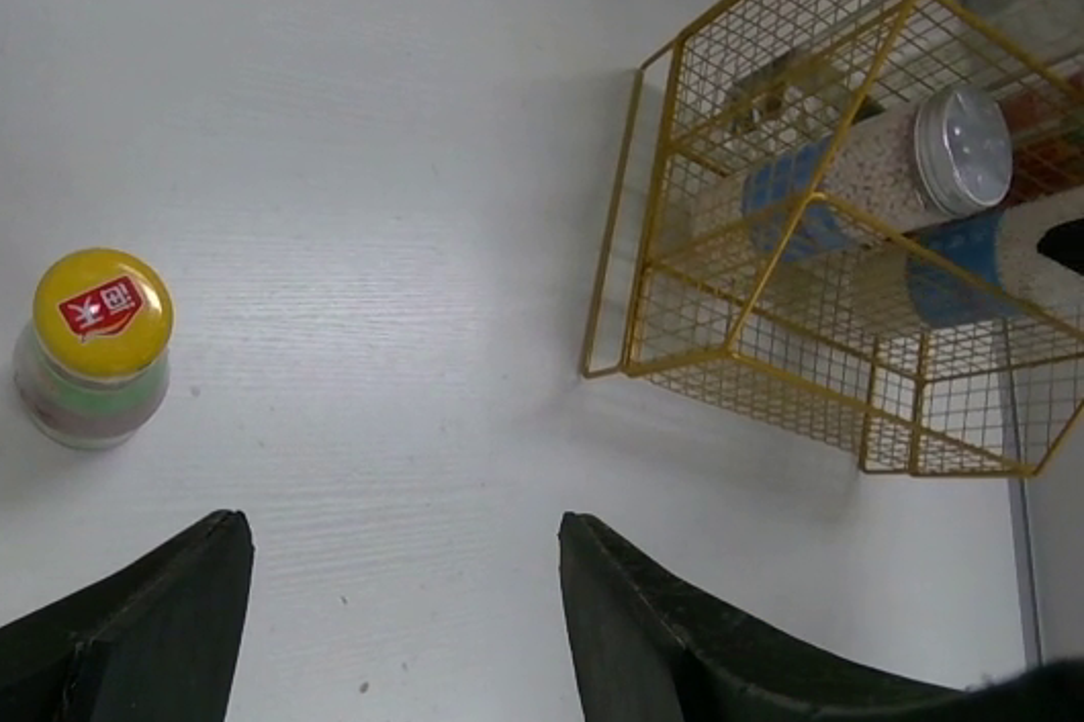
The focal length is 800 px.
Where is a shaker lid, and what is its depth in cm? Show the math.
Pixel: (964, 142)
Edge pixels: (943, 91), (983, 210)
Size in pixels = sqrt((983 - 943)**2 + (210 - 91)**2) = 126 px
Physical size ~ 5.5 cm
Depth = focal length * physical size / size in pixels = 800 * 5.5 / 126 = 34.9 cm
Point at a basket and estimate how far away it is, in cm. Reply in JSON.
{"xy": [808, 346], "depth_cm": 56.4}
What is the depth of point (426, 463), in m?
0.438
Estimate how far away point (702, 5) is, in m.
0.546
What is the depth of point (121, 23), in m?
0.384
